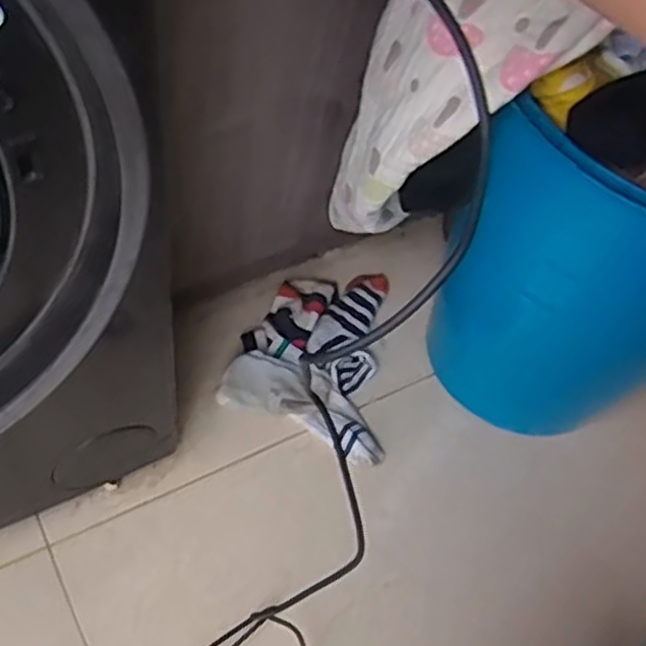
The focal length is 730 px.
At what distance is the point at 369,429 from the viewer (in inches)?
34.71

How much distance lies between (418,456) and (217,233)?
0.353m

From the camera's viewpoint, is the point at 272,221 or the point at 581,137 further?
the point at 272,221

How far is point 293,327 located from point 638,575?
1.536ft

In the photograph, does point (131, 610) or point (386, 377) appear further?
point (386, 377)

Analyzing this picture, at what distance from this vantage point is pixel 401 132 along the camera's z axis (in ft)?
2.072

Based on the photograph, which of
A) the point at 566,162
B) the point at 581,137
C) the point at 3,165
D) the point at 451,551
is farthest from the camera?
the point at 451,551

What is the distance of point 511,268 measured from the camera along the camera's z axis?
692mm

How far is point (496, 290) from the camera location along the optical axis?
28.82 inches

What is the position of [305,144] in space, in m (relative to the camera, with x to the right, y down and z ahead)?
(-0.020, -0.188, 0.793)

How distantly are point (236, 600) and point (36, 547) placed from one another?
0.730 feet

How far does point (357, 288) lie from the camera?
970 millimetres

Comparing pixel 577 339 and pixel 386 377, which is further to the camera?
pixel 386 377

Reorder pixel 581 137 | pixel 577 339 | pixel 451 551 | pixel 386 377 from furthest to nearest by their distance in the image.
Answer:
pixel 386 377
pixel 451 551
pixel 577 339
pixel 581 137

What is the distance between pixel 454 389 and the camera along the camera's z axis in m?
0.917

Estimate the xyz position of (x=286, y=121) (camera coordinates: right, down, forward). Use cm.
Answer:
(-3.8, -20.0, 74.5)

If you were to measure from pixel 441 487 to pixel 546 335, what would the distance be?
0.236 m

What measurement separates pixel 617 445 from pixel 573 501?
9.8 centimetres

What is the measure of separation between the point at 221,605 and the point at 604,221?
520 mm

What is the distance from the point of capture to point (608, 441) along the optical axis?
0.928m

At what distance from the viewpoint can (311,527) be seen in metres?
0.820

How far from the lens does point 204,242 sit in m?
0.808

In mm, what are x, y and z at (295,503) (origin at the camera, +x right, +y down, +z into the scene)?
(-32, 206, 831)
